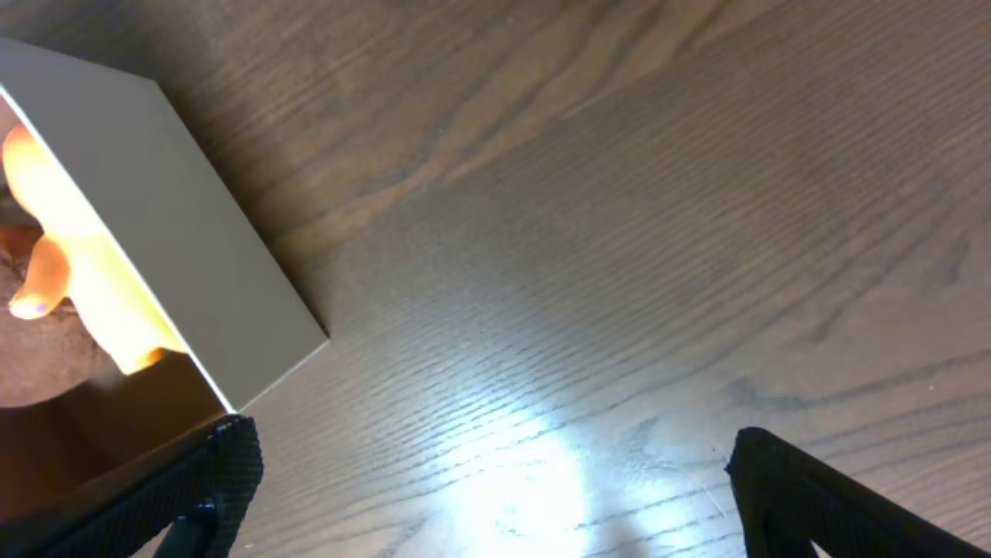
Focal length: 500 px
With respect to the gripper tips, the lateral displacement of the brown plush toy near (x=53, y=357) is 23 cm left.
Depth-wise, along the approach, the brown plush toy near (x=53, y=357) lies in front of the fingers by 15 cm.
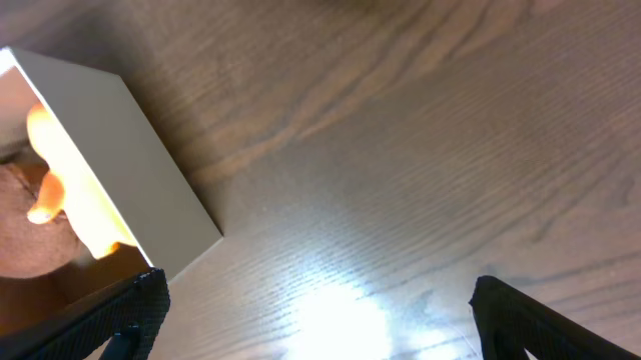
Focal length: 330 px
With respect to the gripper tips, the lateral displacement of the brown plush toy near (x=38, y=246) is 23 cm left.
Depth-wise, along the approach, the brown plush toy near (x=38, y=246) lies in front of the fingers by 15 cm.
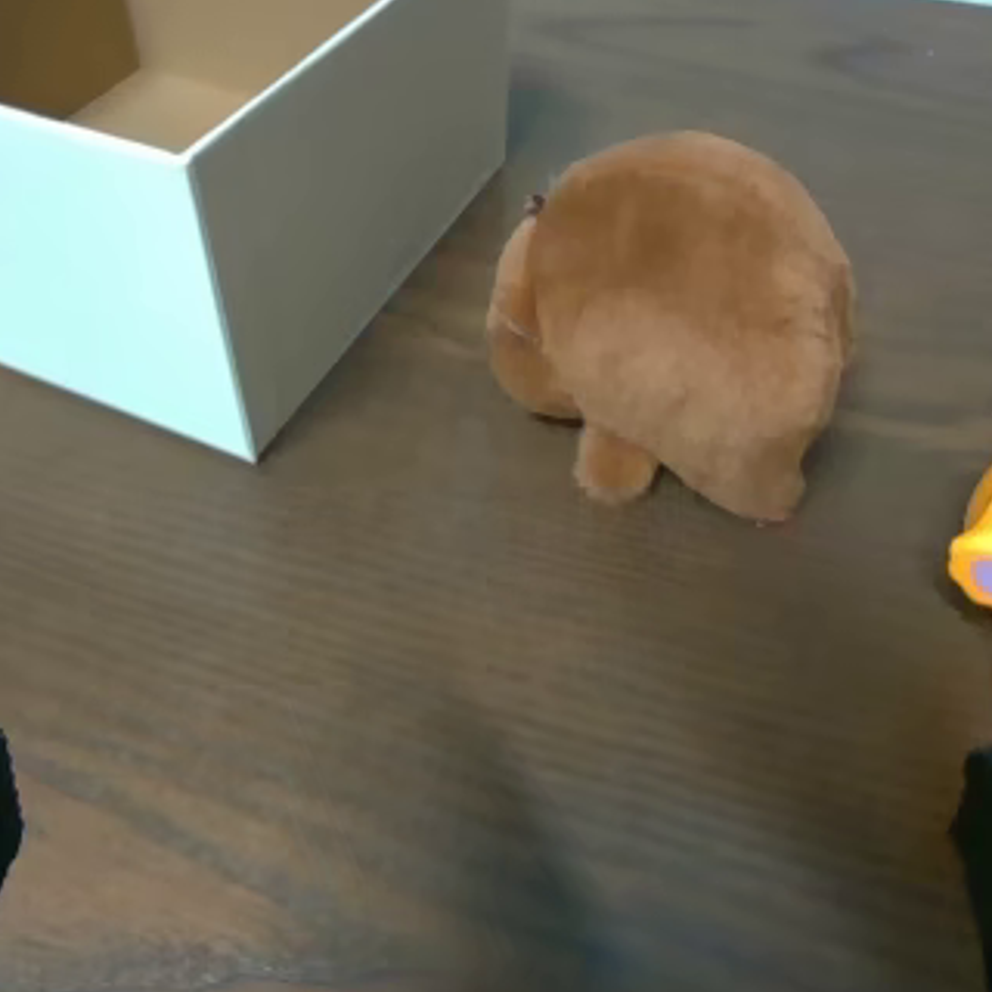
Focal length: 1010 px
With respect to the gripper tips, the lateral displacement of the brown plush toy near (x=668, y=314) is 5 cm right.
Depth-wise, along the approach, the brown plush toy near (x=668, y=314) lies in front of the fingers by 17 cm.
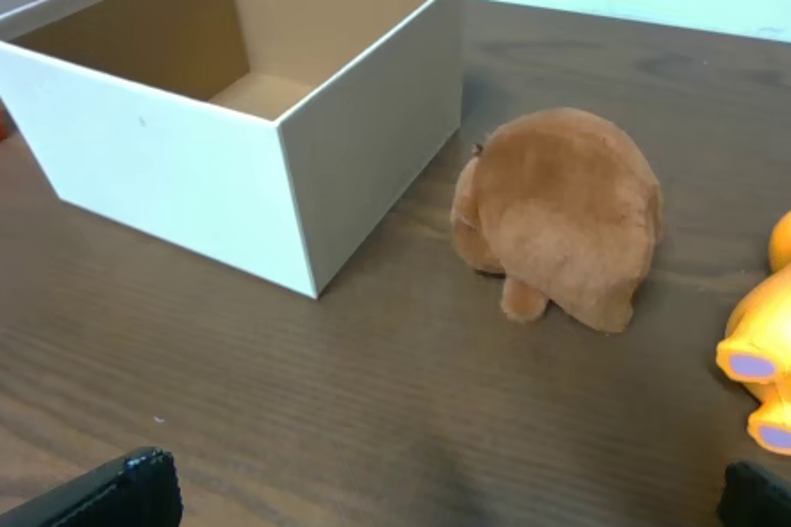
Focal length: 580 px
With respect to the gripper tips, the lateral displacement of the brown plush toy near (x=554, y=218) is 5 cm right.
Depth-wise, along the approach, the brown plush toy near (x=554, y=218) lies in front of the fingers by 17 cm.
